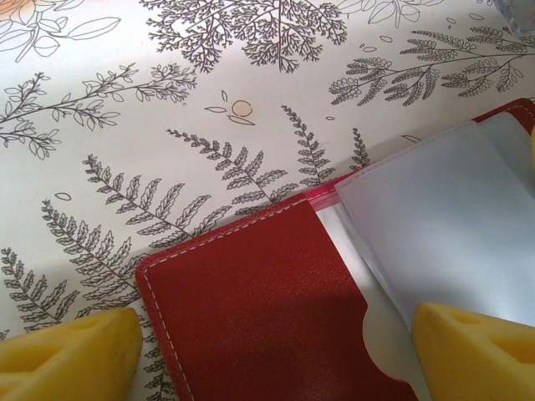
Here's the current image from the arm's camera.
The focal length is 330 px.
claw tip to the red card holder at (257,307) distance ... 0.7 centimeters
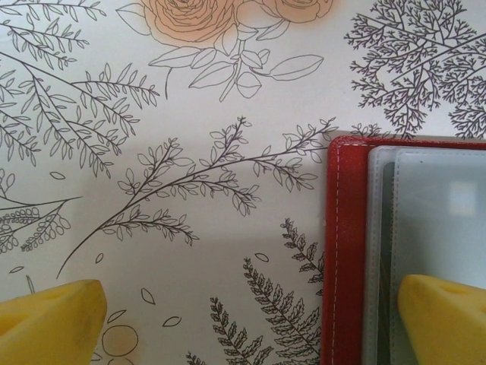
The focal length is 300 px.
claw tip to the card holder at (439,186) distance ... 7.2 centimeters
